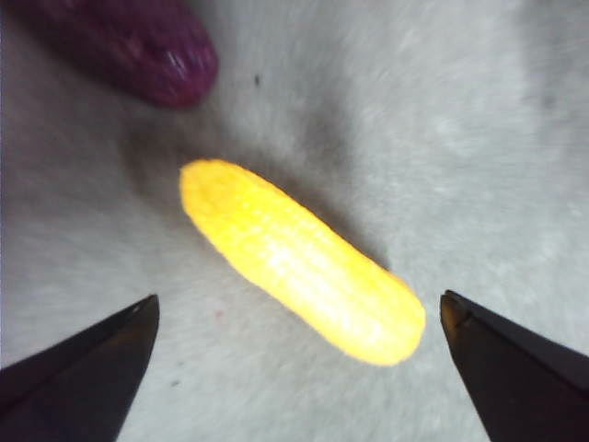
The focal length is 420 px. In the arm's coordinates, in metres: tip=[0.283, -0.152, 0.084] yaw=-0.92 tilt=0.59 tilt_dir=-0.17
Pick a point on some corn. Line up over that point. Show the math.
Corn: at (299, 262)
Spot straight below the gripper: (233, 283)
Offset right in the image ~ 0.014 m
Offset up in the image ~ 0.012 m
Image right, in the arm's axes = (cos(yaw), sin(yaw)) = (cos(-0.92), sin(-0.92)) = (0.606, -0.796)
Image up, in the arm's axes = (-sin(yaw), cos(yaw)) = (0.796, 0.606)
Move = offset right * image right + offset up * image up = 0.014 * (0.606, -0.796) + 0.012 * (0.796, 0.606) = (0.018, -0.004) m
Target = tip + move = (0.283, -0.152) + (0.018, -0.004) = (0.301, -0.156) m
Distance to move = sqrt(0.018**2 + (-0.004)**2) = 0.018 m
Lined up already (within 0.02 m)? 0.018 < 0.02, so yes
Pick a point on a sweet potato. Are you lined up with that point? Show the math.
Sweet potato: at (139, 47)
Spot straight below the gripper: (233, 283)
Offset right in the image ~ -0.045 m
Offset up in the image ~ 0.087 m
Image right, in the arm's axes = (cos(yaw), sin(yaw)) = (cos(-0.92), sin(-0.92)) = (0.606, -0.796)
Image up, in the arm's axes = (-sin(yaw), cos(yaw)) = (0.796, 0.606)
Move = offset right * image right + offset up * image up = -0.045 * (0.606, -0.796) + 0.087 * (0.796, 0.606) = (0.042, 0.089) m
Target = tip + move = (0.283, -0.152) + (0.042, 0.089) = (0.325, -0.063) m
Distance to move = sqrt(0.042**2 + 0.089**2) = 0.098 m
Lined up (within 0.02 m)? 0.098 >= 0.02, so no
